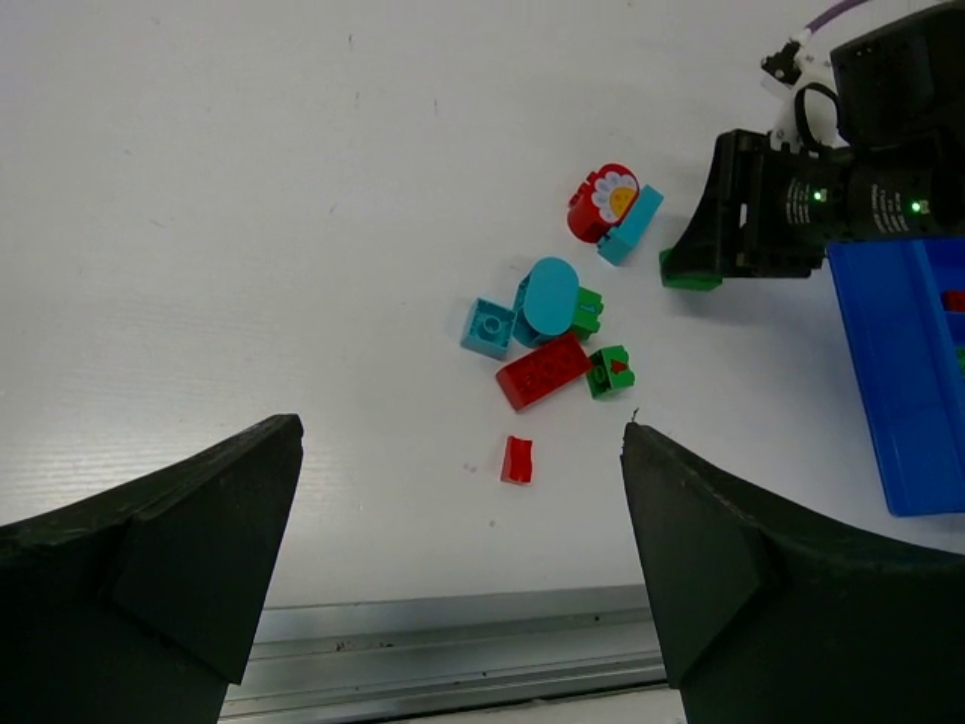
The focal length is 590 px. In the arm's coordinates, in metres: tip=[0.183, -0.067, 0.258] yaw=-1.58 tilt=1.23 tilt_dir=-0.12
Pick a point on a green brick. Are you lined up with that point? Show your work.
Green brick: pixel (611, 376)
Going straight down, the gripper lands at: (352, 513)
Offset right in the image ≈ 0.170 m
Offset up in the image ≈ 0.099 m
Image right, in the arm's axes = (cos(yaw), sin(yaw)) = (cos(-1.58), sin(-1.58)) = (-0.009, -1.000)
Image up, in the arm's axes = (-sin(yaw), cos(yaw)) = (1.000, -0.009)
Move = offset right · image right + offset up · image up = 0.170 · (-0.009, -1.000) + 0.099 · (1.000, -0.009) = (0.097, -0.171) m
New position = tip + move = (0.183, -0.067) + (0.097, -0.171) = (0.280, -0.238) m
Length of the move = √(0.097² + (-0.171)²) = 0.197 m
Lined up (within 0.02 m)? 0.197 ≥ 0.02, so no
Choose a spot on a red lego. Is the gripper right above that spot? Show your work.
Red lego: pixel (561, 361)
Going straight down, the gripper lands at: (352, 513)
Offset right in the image ≈ 0.137 m
Offset up in the image ≈ 0.110 m
Image right, in the arm's axes = (cos(yaw), sin(yaw)) = (cos(-1.58), sin(-1.58)) = (-0.009, -1.000)
Image up, in the arm's axes = (-sin(yaw), cos(yaw)) = (1.000, -0.009)
Move = offset right · image right + offset up · image up = 0.137 · (-0.009, -1.000) + 0.110 · (1.000, -0.009) = (0.109, -0.138) m
New position = tip + move = (0.183, -0.067) + (0.109, -0.138) = (0.292, -0.205) m
Length of the move = √(0.109² + (-0.138)²) = 0.176 m
Lined up (within 0.02 m)? 0.176 ≥ 0.02, so no
